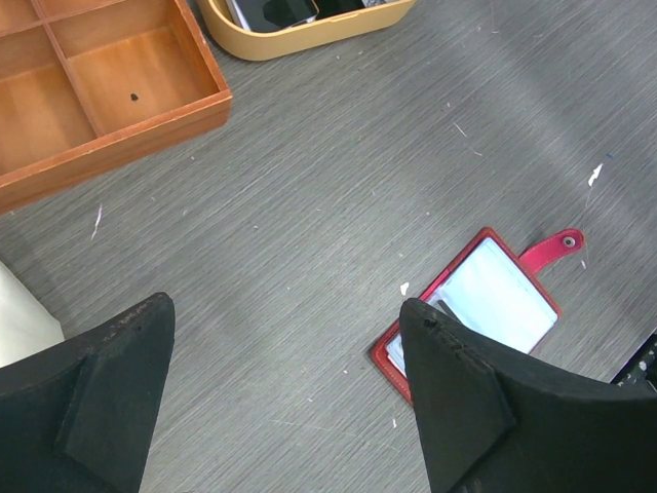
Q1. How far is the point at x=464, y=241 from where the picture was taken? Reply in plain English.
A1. The distance from the camera to the point at x=464, y=241 is 39.2 cm.

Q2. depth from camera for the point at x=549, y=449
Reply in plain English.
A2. In camera coordinates, the point at x=549, y=449 has a depth of 6.5 cm.

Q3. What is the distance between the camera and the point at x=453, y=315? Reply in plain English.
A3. The point at x=453, y=315 is at a depth of 37.0 cm.

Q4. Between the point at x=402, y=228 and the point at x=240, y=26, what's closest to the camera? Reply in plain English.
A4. Depth-wise, of the point at x=402, y=228 and the point at x=240, y=26, the nearer is the point at x=240, y=26.

